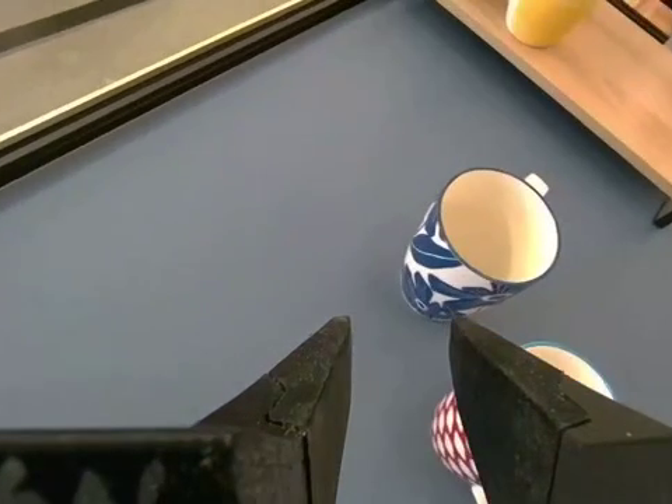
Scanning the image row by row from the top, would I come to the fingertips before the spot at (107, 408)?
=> Yes.
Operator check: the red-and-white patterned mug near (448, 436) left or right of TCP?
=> Right.
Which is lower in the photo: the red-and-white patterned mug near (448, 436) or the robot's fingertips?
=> The red-and-white patterned mug near (448, 436).
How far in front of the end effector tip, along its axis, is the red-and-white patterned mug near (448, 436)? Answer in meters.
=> 0.131 m.
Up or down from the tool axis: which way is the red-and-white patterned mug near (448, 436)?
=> Down.
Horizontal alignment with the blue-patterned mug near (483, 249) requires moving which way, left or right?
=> Right.
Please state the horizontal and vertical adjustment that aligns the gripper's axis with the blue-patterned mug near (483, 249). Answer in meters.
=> 0.077 m right, 0.051 m down.
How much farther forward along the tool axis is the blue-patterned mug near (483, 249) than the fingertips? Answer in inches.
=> 8.3 in.
